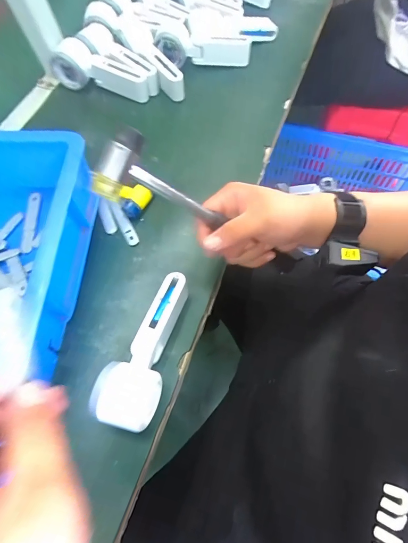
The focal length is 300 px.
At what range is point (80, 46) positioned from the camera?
531 millimetres

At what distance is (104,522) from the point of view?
11.21 inches

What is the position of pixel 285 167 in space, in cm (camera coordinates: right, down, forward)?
(29.5, -36.9, 108.4)

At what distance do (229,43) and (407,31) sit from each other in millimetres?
523

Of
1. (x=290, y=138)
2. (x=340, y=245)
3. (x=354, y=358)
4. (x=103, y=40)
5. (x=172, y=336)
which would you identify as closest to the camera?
(x=354, y=358)

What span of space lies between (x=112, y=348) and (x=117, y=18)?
587mm

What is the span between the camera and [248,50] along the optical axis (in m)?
0.560

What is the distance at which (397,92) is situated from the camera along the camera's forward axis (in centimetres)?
102.9

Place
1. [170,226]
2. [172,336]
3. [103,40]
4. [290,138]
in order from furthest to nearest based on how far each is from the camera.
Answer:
1. [290,138]
2. [103,40]
3. [170,226]
4. [172,336]

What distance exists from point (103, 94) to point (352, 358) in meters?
0.576

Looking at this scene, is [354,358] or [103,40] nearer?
[354,358]

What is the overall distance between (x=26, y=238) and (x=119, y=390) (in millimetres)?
257

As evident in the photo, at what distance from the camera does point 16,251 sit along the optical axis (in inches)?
16.16

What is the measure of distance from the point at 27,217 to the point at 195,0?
52.2cm

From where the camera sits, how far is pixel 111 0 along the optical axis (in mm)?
576

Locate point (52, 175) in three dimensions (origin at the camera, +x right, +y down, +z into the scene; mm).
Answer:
(-208, -132, 437)

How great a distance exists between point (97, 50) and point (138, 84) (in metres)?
0.096

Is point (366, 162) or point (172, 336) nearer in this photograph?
point (172, 336)

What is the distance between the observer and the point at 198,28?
0.564 meters

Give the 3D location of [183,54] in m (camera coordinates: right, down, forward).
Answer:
(-0.033, -0.377, 0.554)

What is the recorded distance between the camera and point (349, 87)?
0.995 meters

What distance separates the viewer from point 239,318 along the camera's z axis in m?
0.594

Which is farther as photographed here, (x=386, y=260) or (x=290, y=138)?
(x=290, y=138)
